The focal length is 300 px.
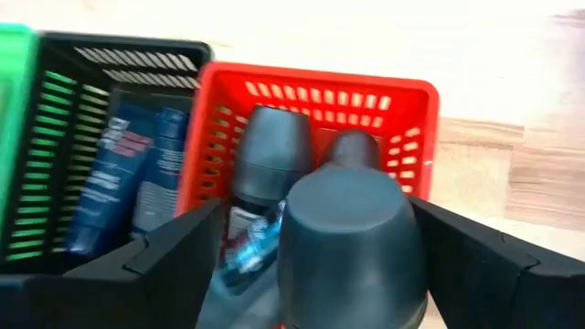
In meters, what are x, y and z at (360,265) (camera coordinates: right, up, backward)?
(0.018, -0.027, -0.078)

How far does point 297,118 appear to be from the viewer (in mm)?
159

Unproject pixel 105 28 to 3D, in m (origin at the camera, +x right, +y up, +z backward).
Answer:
(-0.146, 0.105, -0.232)

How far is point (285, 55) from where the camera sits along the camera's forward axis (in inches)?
8.15

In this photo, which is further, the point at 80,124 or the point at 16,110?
the point at 80,124

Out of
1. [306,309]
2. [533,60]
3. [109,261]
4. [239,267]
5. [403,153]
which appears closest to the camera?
[109,261]

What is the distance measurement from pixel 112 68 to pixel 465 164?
0.23 meters

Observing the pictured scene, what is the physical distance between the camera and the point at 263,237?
0.436ft

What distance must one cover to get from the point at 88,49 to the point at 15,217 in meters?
0.11

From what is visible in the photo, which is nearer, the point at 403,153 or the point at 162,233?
the point at 162,233

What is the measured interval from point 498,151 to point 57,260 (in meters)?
0.29

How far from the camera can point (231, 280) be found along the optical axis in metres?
0.13

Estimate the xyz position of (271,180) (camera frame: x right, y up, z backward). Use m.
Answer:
(-0.010, -0.009, -0.156)

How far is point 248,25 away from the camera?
213 mm

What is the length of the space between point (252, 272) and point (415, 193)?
79mm

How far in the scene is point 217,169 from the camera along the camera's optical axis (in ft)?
0.54

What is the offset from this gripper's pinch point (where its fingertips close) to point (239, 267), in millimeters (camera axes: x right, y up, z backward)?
(-33, -27, -21)

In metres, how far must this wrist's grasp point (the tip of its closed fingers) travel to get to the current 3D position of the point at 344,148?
0.07

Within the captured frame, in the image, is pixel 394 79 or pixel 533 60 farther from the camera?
pixel 533 60

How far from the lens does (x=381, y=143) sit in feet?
0.60

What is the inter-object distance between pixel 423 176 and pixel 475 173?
3.02 inches

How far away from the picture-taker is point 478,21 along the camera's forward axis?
0.19m

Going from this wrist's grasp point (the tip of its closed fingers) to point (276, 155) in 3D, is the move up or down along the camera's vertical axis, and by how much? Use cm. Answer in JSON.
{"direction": "up", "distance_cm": 2.2}

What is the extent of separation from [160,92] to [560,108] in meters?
0.26

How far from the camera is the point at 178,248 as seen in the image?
0.235 ft

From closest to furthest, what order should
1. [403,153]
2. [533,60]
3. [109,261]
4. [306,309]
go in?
[109,261] < [306,309] < [403,153] < [533,60]

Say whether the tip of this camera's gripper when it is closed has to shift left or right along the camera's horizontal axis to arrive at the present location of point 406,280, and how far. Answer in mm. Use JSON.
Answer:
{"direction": "right", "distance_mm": 21}
